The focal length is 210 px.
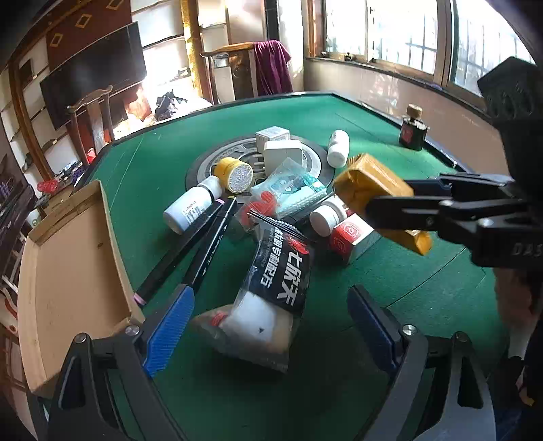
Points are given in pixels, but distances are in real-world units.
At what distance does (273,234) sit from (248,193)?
0.114 metres

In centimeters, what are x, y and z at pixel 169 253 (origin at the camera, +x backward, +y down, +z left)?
(-18.9, 2.5, 10.0)

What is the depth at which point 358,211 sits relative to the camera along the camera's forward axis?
0.115 meters

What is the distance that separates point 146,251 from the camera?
209 millimetres

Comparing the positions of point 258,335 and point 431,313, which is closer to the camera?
point 258,335

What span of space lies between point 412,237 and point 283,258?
0.281 feet

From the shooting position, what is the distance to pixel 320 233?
197 millimetres

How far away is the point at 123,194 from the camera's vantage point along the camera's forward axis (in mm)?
294

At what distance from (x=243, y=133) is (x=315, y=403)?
17.49 inches

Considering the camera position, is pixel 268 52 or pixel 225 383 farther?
pixel 268 52

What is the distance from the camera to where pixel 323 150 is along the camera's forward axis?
1.070 ft

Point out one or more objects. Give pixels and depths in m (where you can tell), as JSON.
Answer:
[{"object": "dark bottle", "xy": [412, 129], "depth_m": 0.311}, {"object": "packet", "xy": [370, 190], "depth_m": 0.106}, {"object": "open cardboard box", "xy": [68, 271]}, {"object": "teal tissue pack", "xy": [292, 193], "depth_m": 0.226}, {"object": "yellow-lidded jar", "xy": [234, 173], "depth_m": 0.237}]

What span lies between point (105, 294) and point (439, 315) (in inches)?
13.32

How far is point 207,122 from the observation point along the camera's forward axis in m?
0.475

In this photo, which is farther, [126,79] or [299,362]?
[126,79]

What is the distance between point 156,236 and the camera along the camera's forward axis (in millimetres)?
224

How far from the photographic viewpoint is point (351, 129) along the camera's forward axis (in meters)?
0.397

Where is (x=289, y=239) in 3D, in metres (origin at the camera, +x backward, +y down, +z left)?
(-0.162, 0.009, -0.014)
